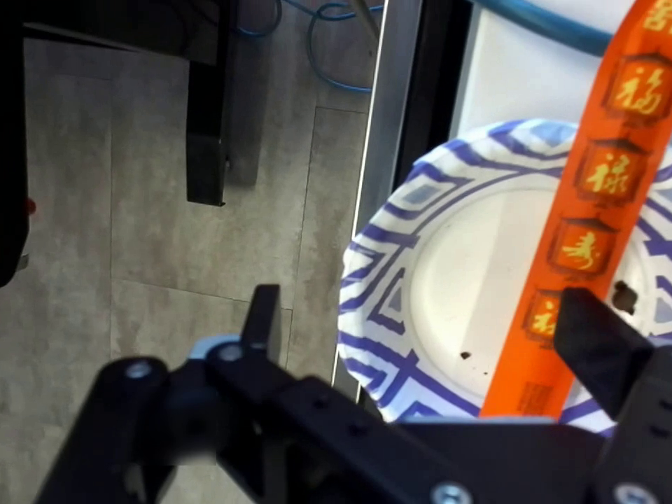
1. In this image, which is closer: the point at <663, 41> or the point at <162, 69>?
point at <663, 41>
2. need distance the point at <408, 334> to the point at <663, 41>
Use millimeters. No need to be exact. Just the number.
145
3. How far is the point at <408, 334> beyond the point at <636, 29> as seen from the camera (millimeters)? No need to be exact. Just the number.
70
4. Camera-to-point at <234, 181> range (millimeters)? No need to be exact. Just the number.
1143
